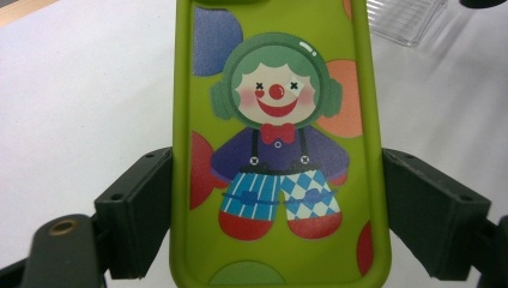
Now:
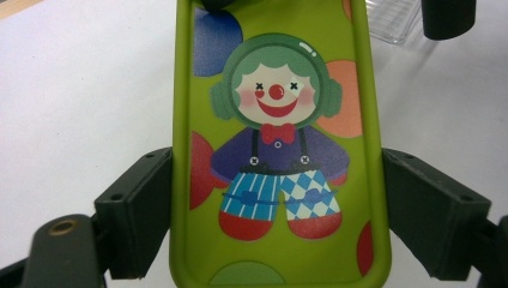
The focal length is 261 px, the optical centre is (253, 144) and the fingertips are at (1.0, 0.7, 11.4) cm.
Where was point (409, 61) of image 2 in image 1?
[422, 64]
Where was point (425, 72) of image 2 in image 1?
[438, 75]
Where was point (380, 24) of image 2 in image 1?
[394, 27]
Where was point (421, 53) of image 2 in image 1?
[434, 56]
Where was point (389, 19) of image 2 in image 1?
[403, 22]
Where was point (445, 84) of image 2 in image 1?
[457, 87]
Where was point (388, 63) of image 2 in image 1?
[402, 65]
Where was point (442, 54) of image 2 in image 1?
[455, 57]
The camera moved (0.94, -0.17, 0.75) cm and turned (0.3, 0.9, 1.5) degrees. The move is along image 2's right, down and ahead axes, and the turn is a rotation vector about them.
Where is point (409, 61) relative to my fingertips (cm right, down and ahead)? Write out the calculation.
Match in image 1: (422, 64)
Lens distortion: small
Corrected for the turn = (422, 64) rotated by (-0.3, -0.9, -1.5) degrees = (414, 62)
Disparity in x = 414 − 409 = 5 px, too small to triangulate
Estimated depth ≈ 23.2 cm
Right of the camera = (x − centre x) × depth / focal length = (409 − 253) × 23.2 / 261 = 13.9 cm
Down from the camera = (y − centre y) × depth / focal length = (61 − 144) × 23.2 / 261 = -7.4 cm
Offset = (right, down, depth) − fingertips = (13.9, -7.4, 23.2) − (1.0, 0.7, 11.4) = (12.9, -8.1, 11.8) cm
Would the fingertips close on that exact spot? no
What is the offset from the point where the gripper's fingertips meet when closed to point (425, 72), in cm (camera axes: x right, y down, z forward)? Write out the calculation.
Match in image 1: (438, 75)
Lens distortion: small
Corrected for the turn = (438, 75) rotated by (-0.3, -0.9, -1.5) degrees = (430, 72)
Disparity in x = 430 − 425 = 5 px, too small to triangulate
Estimated depth ≈ 22.4 cm
Right of the camera = (x − centre x) × depth / focal length = (425 − 253) × 22.4 / 261 = 14.8 cm
Down from the camera = (y − centre y) × depth / focal length = (72 − 144) × 22.4 / 261 = -6.2 cm
Offset = (right, down, depth) − fingertips = (14.8, -6.2, 22.4) − (1.0, 0.7, 11.4) = (13.8, -6.9, 11.0) cm
Would the fingertips close on that exact spot? no
